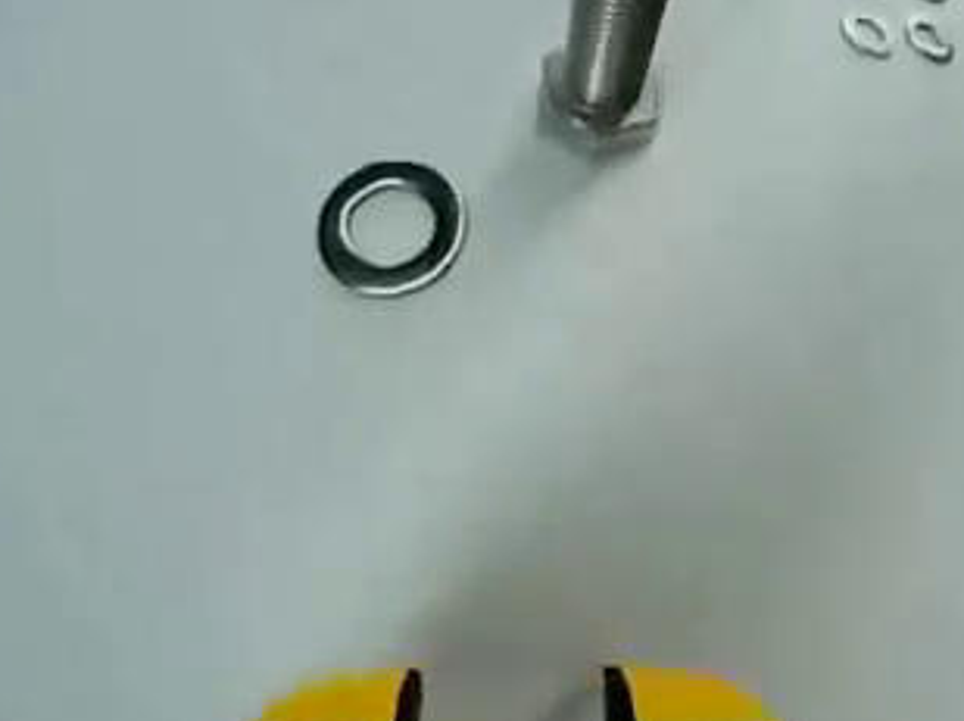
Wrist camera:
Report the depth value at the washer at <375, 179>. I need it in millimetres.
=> I'd estimate 157 mm.
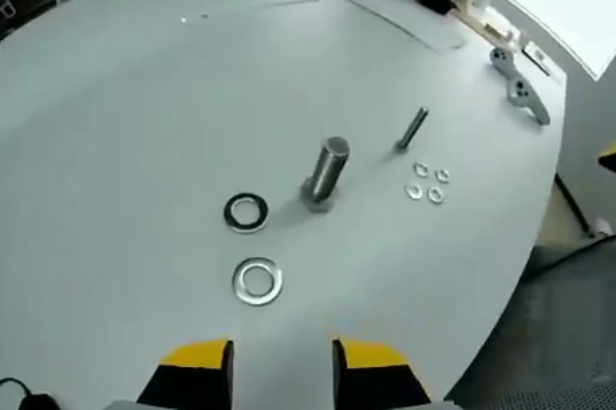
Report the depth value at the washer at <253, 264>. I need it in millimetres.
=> I'd estimate 208 mm.
